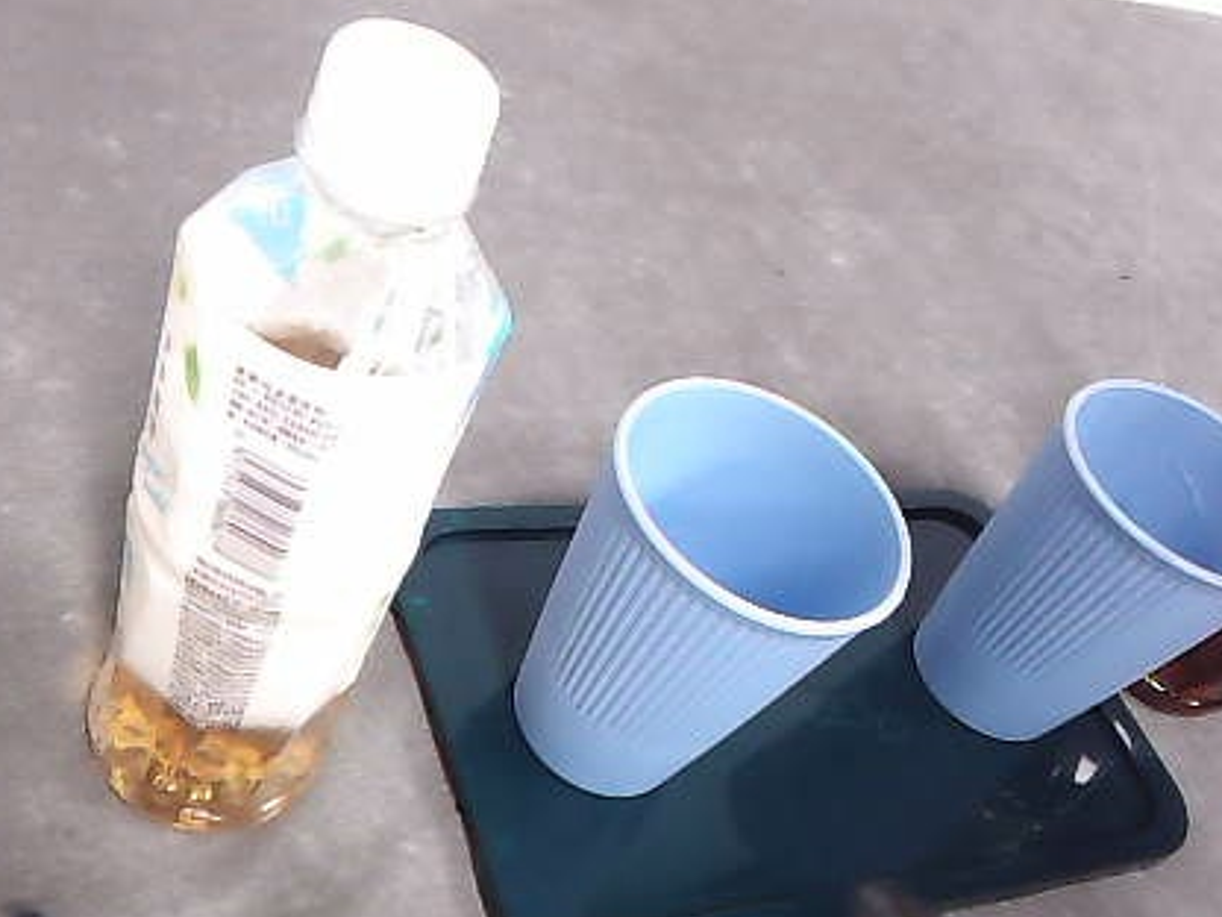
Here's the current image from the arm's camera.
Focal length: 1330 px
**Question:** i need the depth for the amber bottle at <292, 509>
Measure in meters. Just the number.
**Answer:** 0.254

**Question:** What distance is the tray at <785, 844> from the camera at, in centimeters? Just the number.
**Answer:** 40.7

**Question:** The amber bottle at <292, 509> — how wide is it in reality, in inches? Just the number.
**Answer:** 2.3

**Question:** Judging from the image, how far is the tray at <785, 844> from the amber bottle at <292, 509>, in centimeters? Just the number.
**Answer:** 22.1

